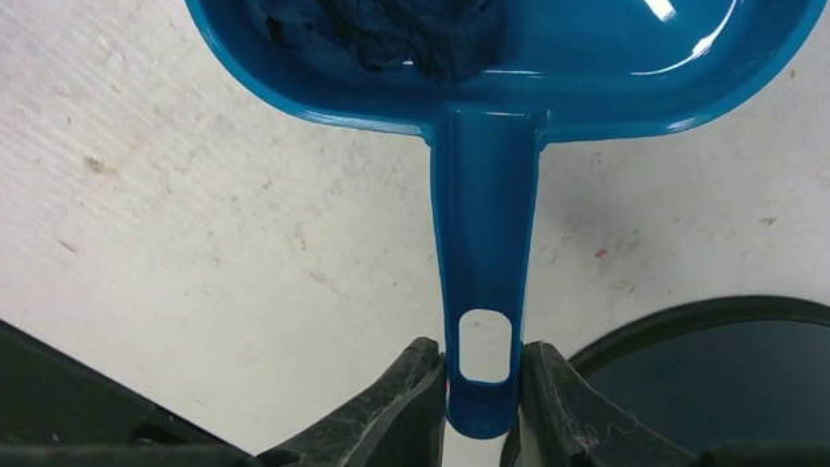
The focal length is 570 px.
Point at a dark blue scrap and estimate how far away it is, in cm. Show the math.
Position in the image: (363, 16)
Edges: (255, 22), (507, 22)
Size in the image = 507 - 255 = 252 px
Actual size ≈ 4.9 cm
Distance from the camera = focal length * actual size / size in the image = 570 * 4.9 / 252 = 11.1 cm
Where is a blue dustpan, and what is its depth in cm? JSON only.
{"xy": [654, 41], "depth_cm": 11.6}
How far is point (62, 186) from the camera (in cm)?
22.0
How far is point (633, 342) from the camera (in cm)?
27.2
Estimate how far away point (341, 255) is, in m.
0.247
